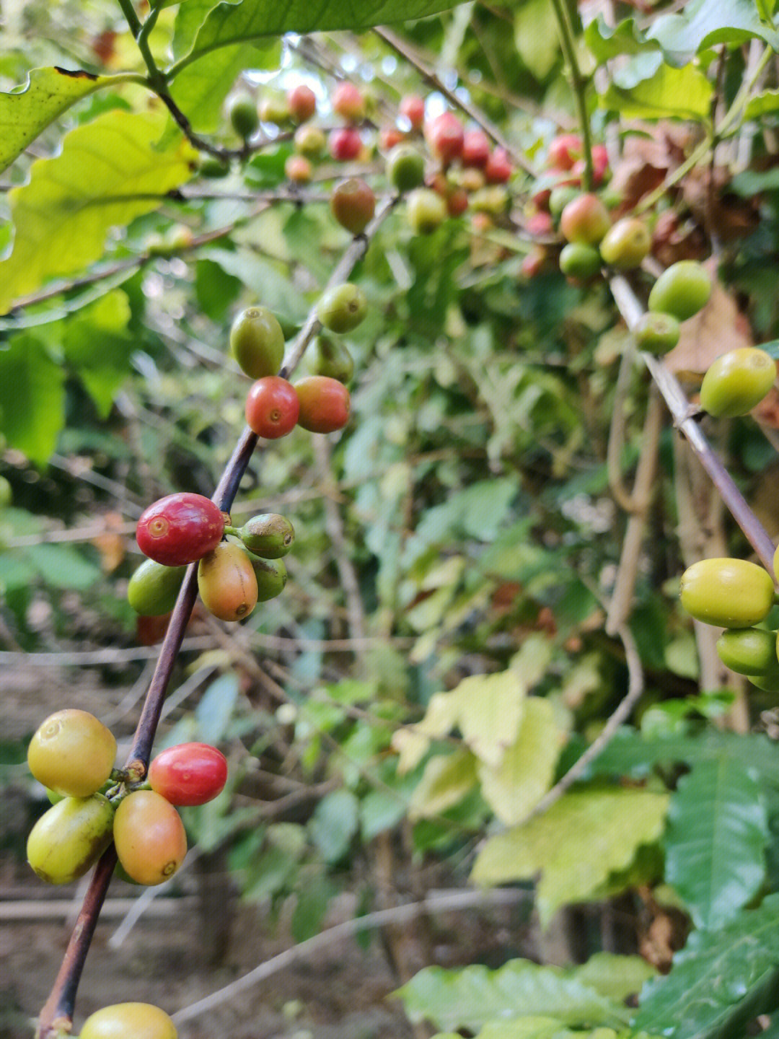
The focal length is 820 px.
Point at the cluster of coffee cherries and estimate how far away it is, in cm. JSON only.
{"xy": [112, 800], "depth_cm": 14.3}
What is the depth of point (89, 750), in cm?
13.9
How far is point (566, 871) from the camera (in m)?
0.317
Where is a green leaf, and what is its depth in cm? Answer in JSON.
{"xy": [575, 844], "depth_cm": 32.8}
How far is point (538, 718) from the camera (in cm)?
37.3
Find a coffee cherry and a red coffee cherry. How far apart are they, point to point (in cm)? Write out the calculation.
Coffee cherry: pixel (148, 838), depth ≈ 13.3 cm
Red coffee cherry: pixel (179, 529), depth ≈ 14.2 cm
Gap across the image ≈ 5.0 cm
Depth gap = 14.2 − 13.3 = 0.9 cm
Total distance = √(gap across the image² + depth gap²) = √(5.0² + 0.9²) = 5.1 cm
